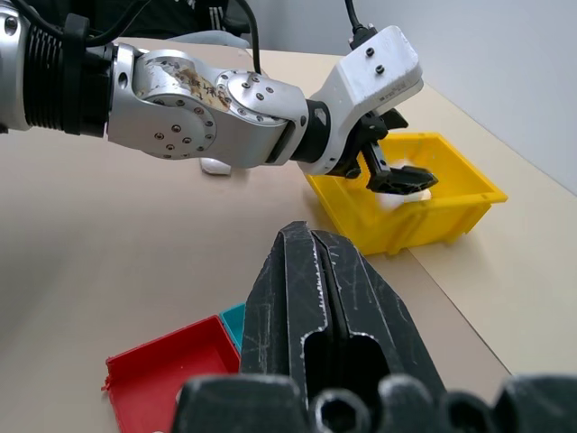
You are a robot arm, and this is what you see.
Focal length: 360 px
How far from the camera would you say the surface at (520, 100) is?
The surface at (520, 100) sits about 59.9 cm away.
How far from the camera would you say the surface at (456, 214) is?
The surface at (456, 214) sits about 35.7 cm away.
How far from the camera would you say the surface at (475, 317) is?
The surface at (475, 317) sits about 33.1 cm away.
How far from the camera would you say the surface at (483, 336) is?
The surface at (483, 336) sits about 31.6 cm away.
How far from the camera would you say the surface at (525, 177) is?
The surface at (525, 177) sits about 56.0 cm away.
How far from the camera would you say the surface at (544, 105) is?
The surface at (544, 105) sits about 57.0 cm away.
